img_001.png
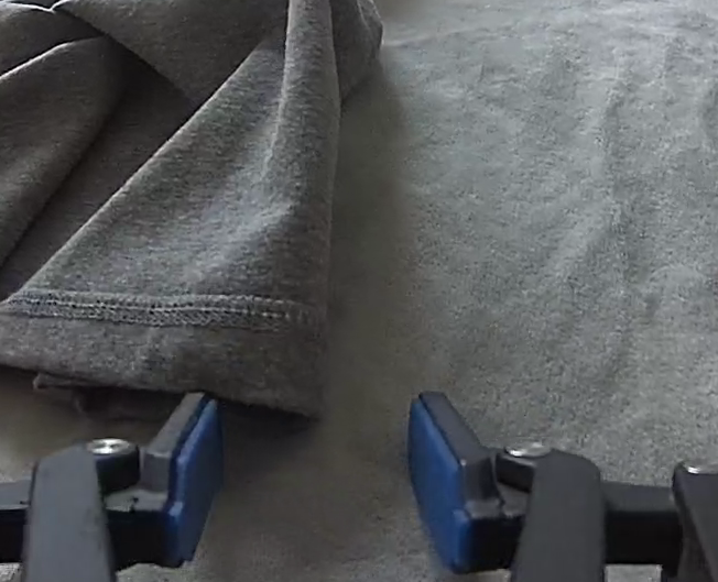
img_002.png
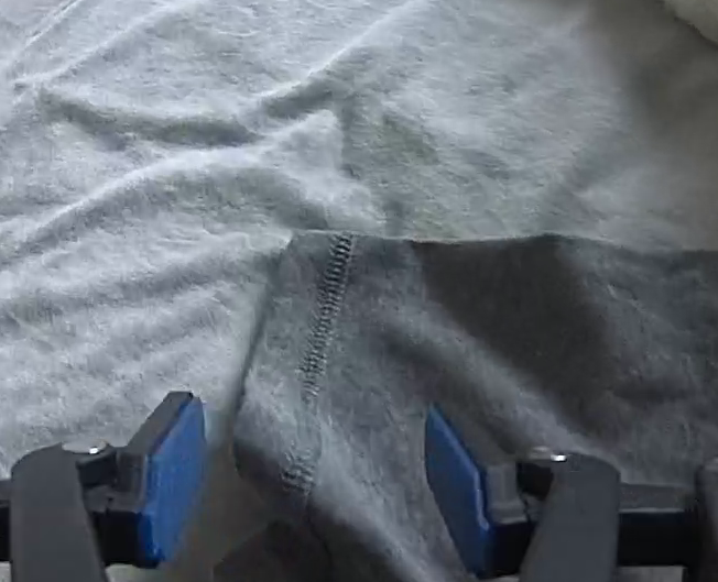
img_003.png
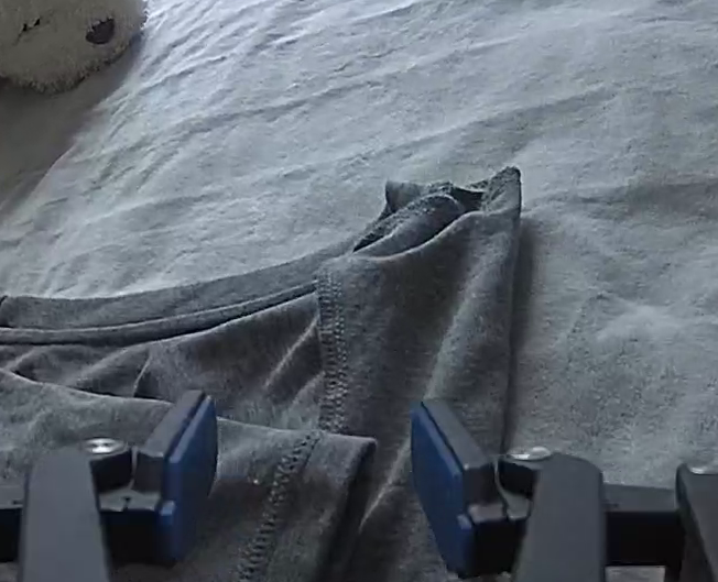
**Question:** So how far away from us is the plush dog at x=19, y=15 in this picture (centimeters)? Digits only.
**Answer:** 47.3

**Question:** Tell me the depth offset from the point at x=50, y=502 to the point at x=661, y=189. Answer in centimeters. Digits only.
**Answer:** 16.3

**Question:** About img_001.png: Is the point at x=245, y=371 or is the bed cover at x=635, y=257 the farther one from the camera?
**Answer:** bed cover at x=635, y=257

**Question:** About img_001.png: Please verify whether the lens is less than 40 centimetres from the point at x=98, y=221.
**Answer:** Yes

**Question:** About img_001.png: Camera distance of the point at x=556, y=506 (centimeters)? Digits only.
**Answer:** 8.6

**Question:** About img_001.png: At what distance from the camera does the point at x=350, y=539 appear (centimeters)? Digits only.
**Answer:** 14.8

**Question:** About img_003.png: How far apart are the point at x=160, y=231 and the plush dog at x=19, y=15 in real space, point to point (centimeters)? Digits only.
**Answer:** 24.4

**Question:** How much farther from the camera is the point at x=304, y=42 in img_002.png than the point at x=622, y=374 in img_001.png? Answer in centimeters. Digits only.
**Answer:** 13.9

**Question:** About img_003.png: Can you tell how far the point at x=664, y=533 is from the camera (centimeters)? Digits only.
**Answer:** 8.9

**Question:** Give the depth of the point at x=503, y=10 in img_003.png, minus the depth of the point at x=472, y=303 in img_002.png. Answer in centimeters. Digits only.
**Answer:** 14.1

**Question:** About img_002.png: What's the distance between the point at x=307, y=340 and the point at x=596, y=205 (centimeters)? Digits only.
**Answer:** 9.4

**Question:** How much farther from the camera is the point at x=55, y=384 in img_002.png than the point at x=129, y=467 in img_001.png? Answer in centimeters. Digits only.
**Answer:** 13.4

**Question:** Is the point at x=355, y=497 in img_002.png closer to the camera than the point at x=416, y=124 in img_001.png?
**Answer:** Yes

